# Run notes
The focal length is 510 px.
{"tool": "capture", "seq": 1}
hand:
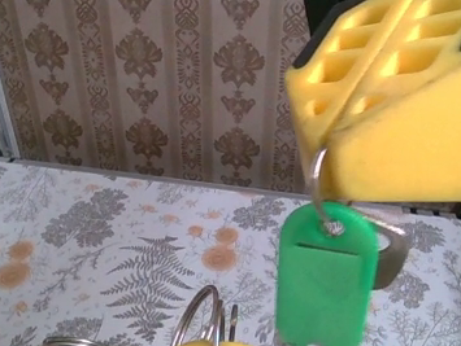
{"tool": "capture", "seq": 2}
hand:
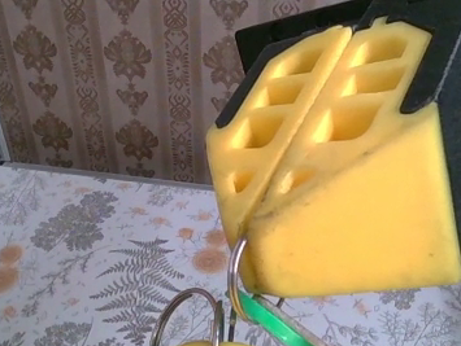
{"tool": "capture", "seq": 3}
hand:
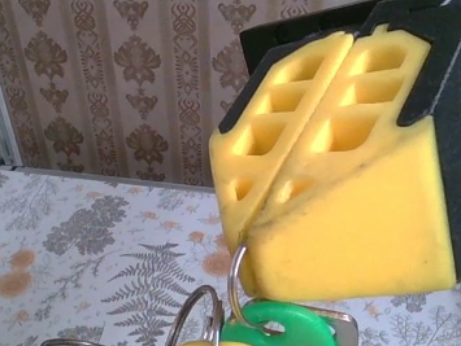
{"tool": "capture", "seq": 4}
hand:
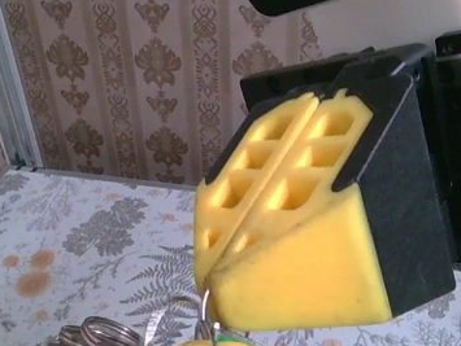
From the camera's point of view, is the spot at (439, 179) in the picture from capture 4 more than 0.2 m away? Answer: No.
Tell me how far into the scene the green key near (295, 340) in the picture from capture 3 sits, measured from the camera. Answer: The depth is 0.095 m.
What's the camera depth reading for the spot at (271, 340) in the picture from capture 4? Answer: The spot at (271, 340) in the picture from capture 4 sits about 0.503 m away.
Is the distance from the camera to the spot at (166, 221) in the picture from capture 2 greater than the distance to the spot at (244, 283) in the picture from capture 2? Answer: Yes.
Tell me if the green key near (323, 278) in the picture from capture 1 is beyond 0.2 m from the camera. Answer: No.
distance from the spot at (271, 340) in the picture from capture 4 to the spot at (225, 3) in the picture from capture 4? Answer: approx 0.407 m
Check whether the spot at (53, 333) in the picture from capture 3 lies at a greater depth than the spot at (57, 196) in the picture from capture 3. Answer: No.
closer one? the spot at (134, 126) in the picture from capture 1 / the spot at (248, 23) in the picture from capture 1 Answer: Looks like the spot at (248, 23) in the picture from capture 1.
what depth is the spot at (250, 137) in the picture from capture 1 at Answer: Close to 0.739 m.
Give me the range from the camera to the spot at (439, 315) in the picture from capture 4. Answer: It's 0.526 m away.
